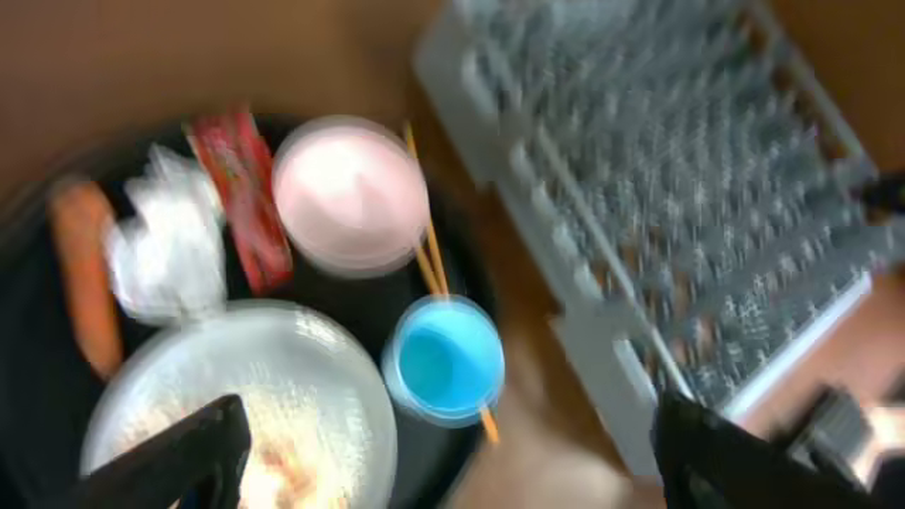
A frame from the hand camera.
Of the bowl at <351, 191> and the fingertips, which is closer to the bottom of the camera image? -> the fingertips
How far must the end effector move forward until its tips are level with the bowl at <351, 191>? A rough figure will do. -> approx. 0.32m
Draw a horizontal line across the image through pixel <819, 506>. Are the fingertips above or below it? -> above
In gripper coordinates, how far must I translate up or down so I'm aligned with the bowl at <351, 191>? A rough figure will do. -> 0.06m down
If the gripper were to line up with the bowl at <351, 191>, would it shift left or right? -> left
